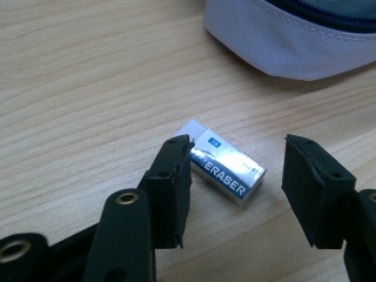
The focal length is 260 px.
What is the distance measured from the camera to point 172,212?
0.238 feet

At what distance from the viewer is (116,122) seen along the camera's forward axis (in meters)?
0.137

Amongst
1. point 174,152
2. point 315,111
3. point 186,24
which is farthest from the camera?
point 186,24

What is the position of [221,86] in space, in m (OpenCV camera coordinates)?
(0.019, -0.031, 0.146)

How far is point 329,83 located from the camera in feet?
0.465

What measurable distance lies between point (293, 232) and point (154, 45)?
13.6cm

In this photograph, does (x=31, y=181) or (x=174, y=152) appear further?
(x=31, y=181)

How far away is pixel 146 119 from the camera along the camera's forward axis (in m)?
0.137

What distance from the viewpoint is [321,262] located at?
3.76 inches

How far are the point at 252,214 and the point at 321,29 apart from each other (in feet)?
0.269

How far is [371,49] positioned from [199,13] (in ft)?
0.386

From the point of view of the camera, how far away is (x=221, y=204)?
0.111m

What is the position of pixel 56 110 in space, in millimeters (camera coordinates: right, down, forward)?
(-71, -17, 144)

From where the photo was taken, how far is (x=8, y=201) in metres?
0.119

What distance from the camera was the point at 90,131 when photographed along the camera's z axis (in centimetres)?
13.6

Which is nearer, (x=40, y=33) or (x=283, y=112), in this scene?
(x=283, y=112)

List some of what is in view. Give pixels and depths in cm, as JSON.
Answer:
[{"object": "eraser", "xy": [222, 169], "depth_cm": 10.7}, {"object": "pencil case", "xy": [327, 36], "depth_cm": 10.0}]

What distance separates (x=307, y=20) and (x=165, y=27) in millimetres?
103
